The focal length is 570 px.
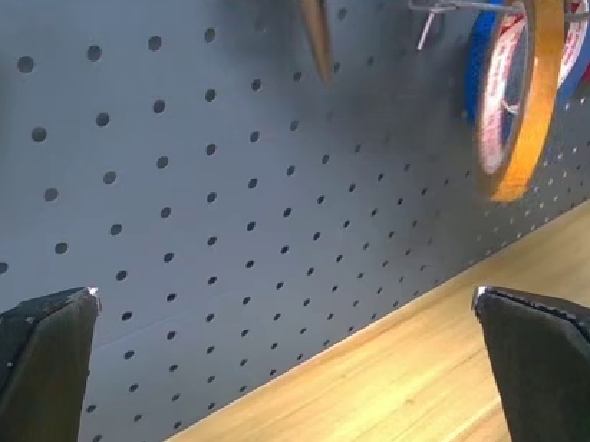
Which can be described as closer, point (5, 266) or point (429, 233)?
point (5, 266)

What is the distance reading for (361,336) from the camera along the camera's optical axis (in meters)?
0.409

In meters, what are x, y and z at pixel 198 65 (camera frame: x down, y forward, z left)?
(-0.061, 0.225, 0.038)

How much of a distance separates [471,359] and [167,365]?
219 millimetres

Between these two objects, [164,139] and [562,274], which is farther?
[562,274]

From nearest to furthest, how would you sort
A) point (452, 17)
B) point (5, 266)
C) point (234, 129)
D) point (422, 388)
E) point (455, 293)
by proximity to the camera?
1. point (5, 266)
2. point (234, 129)
3. point (452, 17)
4. point (422, 388)
5. point (455, 293)

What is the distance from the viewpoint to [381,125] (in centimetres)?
32.1

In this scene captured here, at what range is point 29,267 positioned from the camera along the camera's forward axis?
213mm

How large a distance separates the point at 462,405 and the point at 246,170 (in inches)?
8.45

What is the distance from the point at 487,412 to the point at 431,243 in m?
0.125

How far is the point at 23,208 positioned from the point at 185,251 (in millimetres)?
83

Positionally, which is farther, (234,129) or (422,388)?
(422,388)

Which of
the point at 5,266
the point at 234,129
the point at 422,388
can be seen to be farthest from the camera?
the point at 422,388

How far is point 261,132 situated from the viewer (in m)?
0.264

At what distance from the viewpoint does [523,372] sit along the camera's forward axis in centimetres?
9.4

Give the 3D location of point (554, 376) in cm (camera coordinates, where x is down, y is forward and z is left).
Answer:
(2.3, 8.5, -3.8)

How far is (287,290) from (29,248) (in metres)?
0.162

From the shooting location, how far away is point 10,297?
0.698 feet

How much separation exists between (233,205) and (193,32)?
85mm

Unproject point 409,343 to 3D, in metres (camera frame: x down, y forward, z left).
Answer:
(0.088, 0.407, -0.081)

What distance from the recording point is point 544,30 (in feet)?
0.732

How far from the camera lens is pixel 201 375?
1.036 feet

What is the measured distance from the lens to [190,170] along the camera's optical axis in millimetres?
245
